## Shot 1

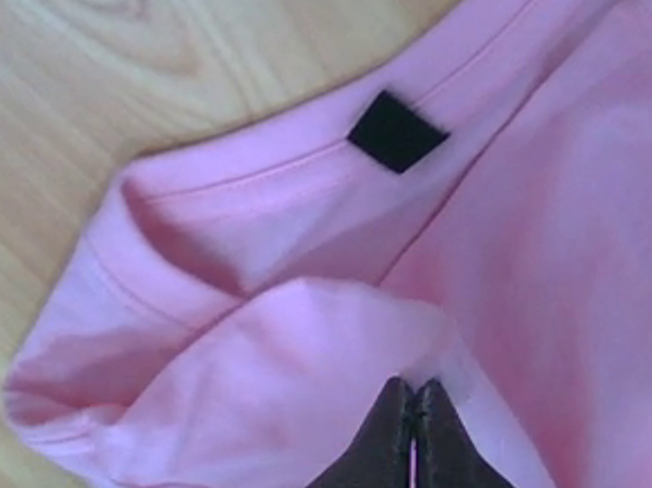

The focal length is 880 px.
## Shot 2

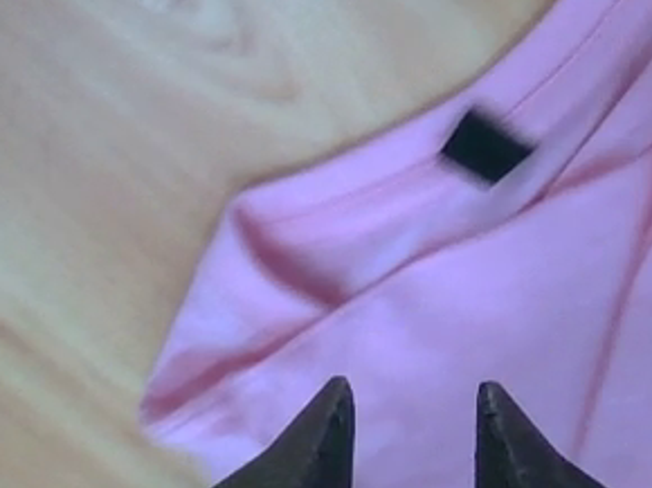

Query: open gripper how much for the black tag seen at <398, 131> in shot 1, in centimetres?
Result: My estimate is 2 cm.
